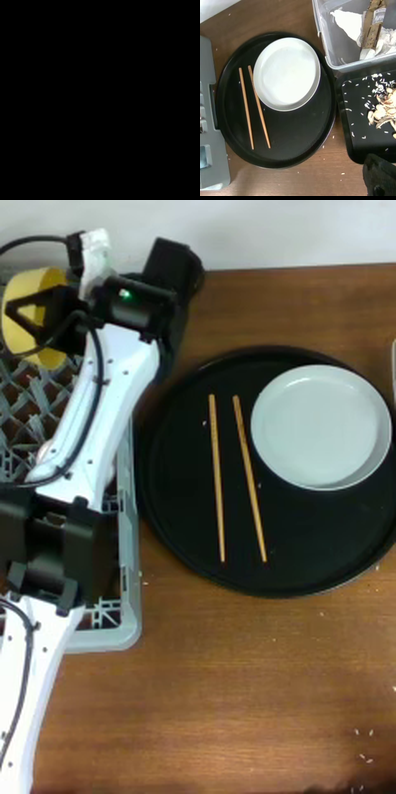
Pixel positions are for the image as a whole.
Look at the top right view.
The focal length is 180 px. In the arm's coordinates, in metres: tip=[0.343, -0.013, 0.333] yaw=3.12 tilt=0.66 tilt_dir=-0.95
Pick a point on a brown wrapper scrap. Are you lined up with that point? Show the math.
Brown wrapper scrap: pixel (371, 24)
Where the gripper would land if lowered straight down: (341, 125)
Offset right in the picture ≈ 0.065 m
Offset up in the picture ≈ 0.203 m
Picture right, in the arm's axes = (cos(yaw), sin(yaw)) = (cos(3.12), sin(3.12)) = (-1.000, 0.022)
Picture up, in the arm's axes = (-sin(yaw), cos(yaw)) = (-0.022, -1.000)
Move = offset right × picture right + offset up × picture up = 0.065 × (-1.000, 0.022) + 0.203 × (-0.022, -1.000) = (-0.069, -0.202) m
New position = tip + move = (0.343, -0.013) + (-0.069, -0.202) = (0.274, -0.215) m
Length of the move = √((-0.069)² + (-0.202)²) = 0.213 m
Lined up (within 0.02 m)? 0.213 ≥ 0.02, so no
